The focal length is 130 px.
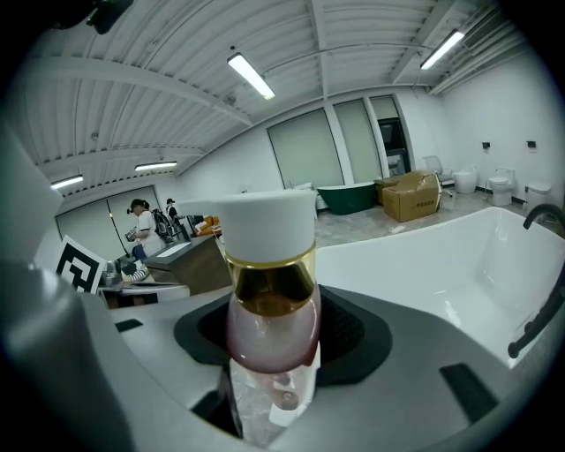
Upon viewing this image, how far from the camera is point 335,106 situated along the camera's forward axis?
2449 mm

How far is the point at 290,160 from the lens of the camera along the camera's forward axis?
324.5 centimetres

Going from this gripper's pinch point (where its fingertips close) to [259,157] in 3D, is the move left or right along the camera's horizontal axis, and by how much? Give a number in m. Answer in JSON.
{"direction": "left", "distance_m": 0.644}

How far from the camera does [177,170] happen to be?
4.106m

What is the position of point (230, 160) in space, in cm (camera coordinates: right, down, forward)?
(-158.3, -193.9, 360.0)

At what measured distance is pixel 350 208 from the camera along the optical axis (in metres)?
2.563

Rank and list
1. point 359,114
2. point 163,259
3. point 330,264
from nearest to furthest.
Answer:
point 330,264, point 163,259, point 359,114

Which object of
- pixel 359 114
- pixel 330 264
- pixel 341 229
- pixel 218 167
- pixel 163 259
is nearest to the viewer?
pixel 330 264

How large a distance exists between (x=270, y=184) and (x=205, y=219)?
284.8 cm

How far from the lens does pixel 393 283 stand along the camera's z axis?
616 millimetres

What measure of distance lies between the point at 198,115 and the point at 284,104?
1.899 meters

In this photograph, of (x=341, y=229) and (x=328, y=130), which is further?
(x=328, y=130)

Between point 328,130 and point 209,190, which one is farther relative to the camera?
point 209,190

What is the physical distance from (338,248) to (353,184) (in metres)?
2.602

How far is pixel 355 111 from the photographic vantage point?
2371 millimetres

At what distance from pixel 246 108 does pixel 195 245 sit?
10.064 ft

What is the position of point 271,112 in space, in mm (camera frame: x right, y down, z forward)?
(-300, -2687, 2624)

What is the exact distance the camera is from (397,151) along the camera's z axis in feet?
8.036

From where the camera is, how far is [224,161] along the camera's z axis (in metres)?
3.660

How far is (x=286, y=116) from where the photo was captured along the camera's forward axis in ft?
9.187

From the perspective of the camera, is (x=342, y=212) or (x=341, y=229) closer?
(x=341, y=229)

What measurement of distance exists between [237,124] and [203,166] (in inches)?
76.84

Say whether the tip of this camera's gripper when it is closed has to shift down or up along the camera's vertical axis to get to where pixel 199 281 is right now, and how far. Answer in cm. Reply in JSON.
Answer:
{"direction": "down", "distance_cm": 36.6}

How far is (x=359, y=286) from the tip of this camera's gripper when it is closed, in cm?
79.2

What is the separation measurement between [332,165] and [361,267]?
3008 mm

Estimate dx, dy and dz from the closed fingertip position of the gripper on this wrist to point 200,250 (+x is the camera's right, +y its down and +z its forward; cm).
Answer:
(-63.9, 14.1, 82.5)

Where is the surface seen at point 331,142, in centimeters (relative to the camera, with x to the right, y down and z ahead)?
(114.4, -199.9, 283.1)
